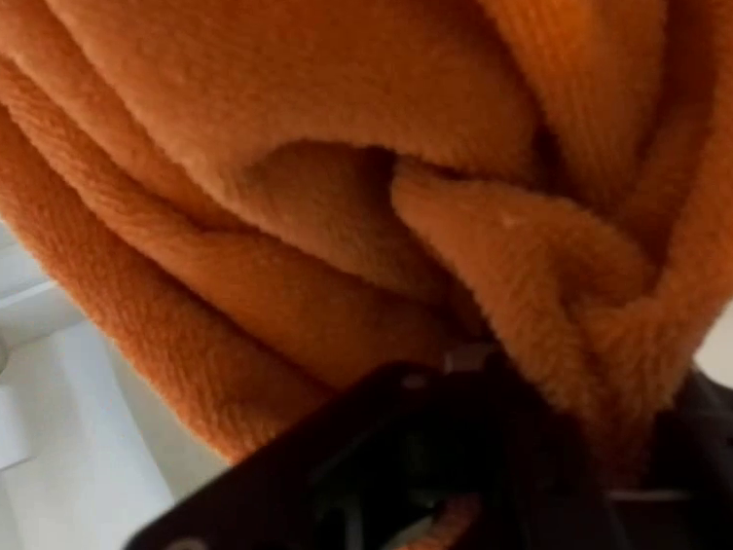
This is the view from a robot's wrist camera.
1. Is the point at (150, 458) further away from the camera than the point at (73, 72)? Yes or no?
yes
2. How far back from the lens is the orange cloth located at (252, 66)?
The range from the camera to the orange cloth located at (252, 66) is 108 millimetres.
